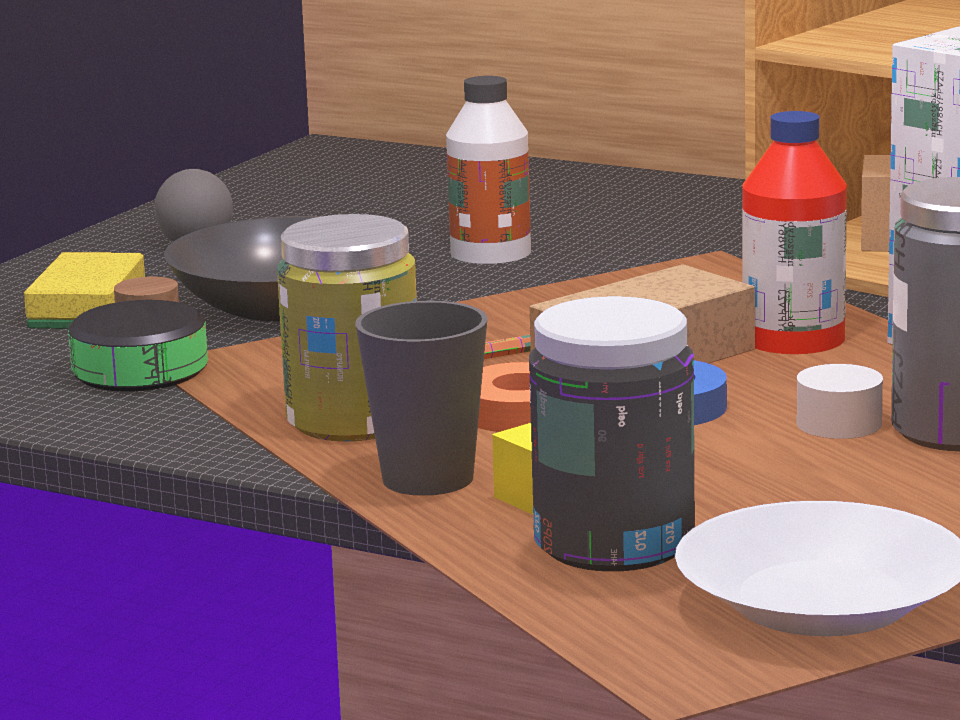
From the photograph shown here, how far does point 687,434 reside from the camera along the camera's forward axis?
1.355 m

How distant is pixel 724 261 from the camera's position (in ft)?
6.142

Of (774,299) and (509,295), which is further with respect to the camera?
(509,295)

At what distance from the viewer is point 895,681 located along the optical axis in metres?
2.169

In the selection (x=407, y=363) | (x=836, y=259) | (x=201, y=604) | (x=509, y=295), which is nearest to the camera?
(x=407, y=363)

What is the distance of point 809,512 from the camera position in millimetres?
1373

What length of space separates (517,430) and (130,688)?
1976 mm

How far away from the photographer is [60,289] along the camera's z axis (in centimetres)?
177.5

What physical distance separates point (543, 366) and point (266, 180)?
82.6 centimetres

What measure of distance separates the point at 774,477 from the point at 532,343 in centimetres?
23.3

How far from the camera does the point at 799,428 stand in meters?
1.549

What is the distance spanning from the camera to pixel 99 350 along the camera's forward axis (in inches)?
64.64

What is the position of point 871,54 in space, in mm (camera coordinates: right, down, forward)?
(257, -201, 1767)

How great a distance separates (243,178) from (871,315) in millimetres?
603

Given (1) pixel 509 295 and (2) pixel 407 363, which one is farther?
(1) pixel 509 295

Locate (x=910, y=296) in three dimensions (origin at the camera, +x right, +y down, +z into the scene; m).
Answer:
(0.239, -0.035, 1.489)

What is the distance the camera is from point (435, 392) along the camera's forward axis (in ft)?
4.734
